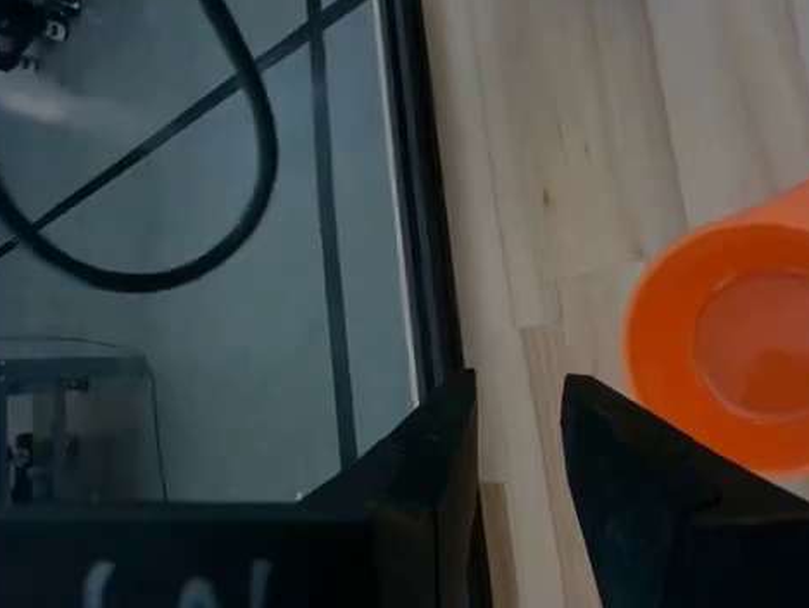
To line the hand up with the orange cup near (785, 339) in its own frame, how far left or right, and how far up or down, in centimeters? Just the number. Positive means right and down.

[11.1, 3.3]

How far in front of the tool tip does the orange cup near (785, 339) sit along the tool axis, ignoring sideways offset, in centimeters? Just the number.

10.5

